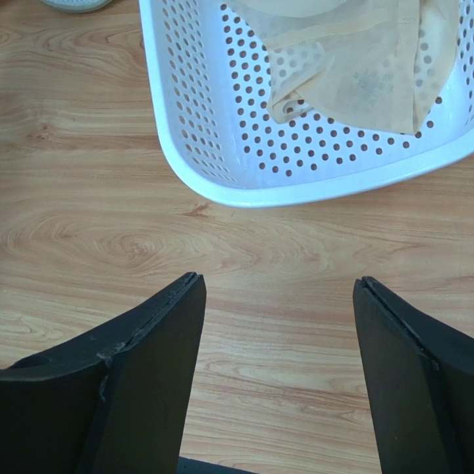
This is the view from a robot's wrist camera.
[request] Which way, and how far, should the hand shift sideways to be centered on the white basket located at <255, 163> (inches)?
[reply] left: 0.7 in
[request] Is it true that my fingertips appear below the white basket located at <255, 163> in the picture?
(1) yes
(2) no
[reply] (1) yes
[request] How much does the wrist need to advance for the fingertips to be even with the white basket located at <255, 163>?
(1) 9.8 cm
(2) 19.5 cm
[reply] (2) 19.5 cm
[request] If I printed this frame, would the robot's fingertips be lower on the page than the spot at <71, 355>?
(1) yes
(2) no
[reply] (2) no
